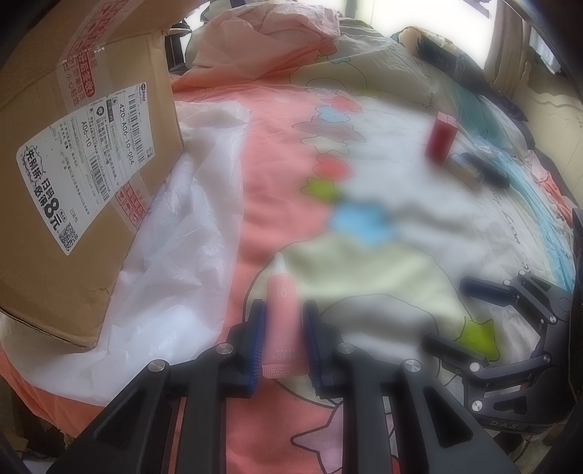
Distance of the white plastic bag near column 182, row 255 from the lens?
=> About 0.140 meters.
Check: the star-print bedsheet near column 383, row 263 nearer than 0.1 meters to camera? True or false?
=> False.
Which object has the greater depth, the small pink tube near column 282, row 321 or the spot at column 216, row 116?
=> The spot at column 216, row 116.
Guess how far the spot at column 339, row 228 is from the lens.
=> About 0.178 meters.
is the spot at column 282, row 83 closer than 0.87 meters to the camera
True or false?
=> True.
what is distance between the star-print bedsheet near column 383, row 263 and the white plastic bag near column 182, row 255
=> About 0.148 meters.
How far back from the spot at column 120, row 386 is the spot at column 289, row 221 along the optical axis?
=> About 0.108 meters.
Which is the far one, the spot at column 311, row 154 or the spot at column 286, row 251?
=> The spot at column 311, row 154.
